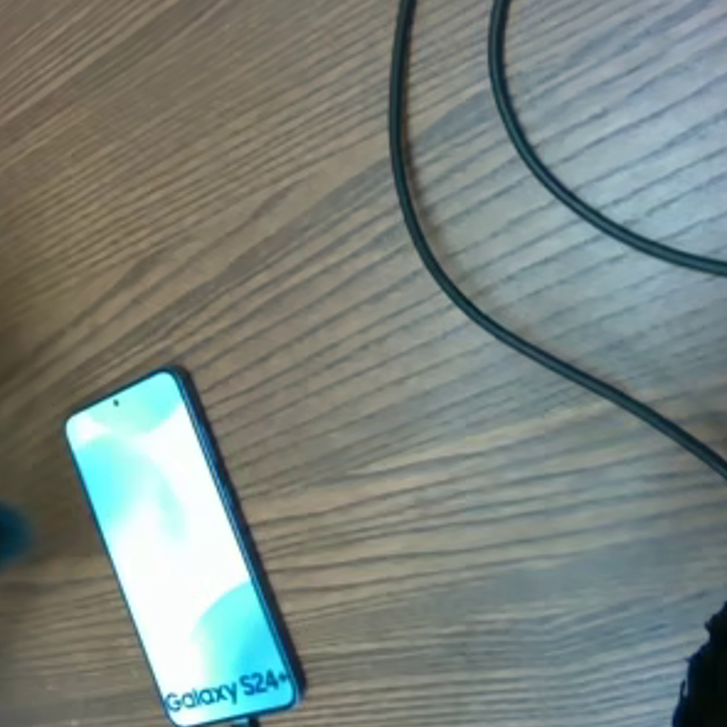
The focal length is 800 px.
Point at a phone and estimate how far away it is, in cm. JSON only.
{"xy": [205, 622], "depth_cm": 36.2}
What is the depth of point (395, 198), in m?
0.312
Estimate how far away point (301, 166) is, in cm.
32.9
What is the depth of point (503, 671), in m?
0.311
